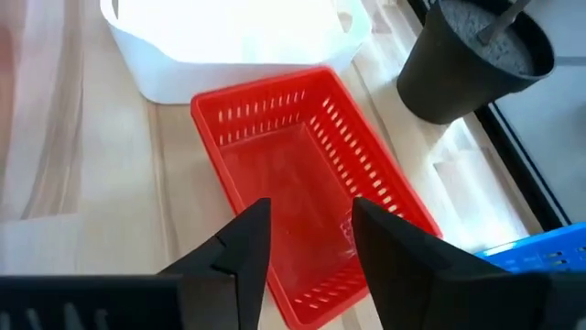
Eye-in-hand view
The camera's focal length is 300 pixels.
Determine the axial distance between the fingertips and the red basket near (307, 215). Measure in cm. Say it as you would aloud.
Eleven centimetres.

